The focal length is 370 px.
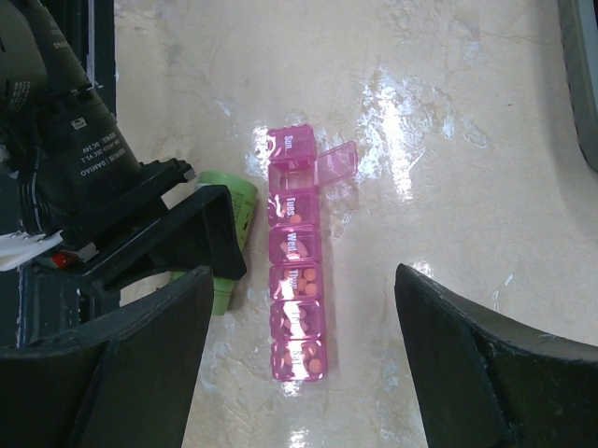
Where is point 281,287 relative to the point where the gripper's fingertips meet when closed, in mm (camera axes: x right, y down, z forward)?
(-17, 26, 131)

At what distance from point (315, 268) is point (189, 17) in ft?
0.99

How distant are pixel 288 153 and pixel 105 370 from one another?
9.85 inches

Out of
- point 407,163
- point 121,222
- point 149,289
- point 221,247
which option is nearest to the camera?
point 121,222

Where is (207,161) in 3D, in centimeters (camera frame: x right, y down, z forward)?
(-9.2, -6.3, 34.2)

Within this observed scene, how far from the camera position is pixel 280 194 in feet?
0.97

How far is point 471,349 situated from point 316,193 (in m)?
0.22

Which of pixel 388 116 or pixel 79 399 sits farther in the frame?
pixel 388 116

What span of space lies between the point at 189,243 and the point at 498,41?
29.7 cm

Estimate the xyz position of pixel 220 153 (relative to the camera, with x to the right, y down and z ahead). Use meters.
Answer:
(-0.080, -0.071, 0.341)

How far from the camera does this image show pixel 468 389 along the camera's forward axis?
0.08 m

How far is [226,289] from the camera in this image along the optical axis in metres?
0.28

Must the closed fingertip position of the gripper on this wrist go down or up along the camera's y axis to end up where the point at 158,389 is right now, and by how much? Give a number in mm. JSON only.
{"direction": "down", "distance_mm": 23}

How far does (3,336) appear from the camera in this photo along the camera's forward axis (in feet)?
1.12

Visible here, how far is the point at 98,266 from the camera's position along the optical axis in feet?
0.59

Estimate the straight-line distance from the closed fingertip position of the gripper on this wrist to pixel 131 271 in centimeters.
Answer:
10.4

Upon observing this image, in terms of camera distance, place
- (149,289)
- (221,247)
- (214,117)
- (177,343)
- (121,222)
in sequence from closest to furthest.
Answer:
1. (177,343)
2. (121,222)
3. (221,247)
4. (149,289)
5. (214,117)

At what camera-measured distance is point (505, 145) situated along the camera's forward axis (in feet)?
0.94

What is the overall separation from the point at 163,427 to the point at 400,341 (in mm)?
209

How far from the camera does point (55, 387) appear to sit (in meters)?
0.06

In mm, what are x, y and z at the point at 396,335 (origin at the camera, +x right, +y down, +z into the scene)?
(68, 79, 275)

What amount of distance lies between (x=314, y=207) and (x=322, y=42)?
0.546 feet

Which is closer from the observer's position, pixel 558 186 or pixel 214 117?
pixel 558 186

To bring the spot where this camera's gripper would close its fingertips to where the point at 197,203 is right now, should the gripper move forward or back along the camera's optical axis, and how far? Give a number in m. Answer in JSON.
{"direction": "forward", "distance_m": 0.076}

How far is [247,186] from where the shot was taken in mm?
299

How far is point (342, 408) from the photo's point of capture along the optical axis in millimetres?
273

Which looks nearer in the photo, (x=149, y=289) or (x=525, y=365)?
(x=525, y=365)
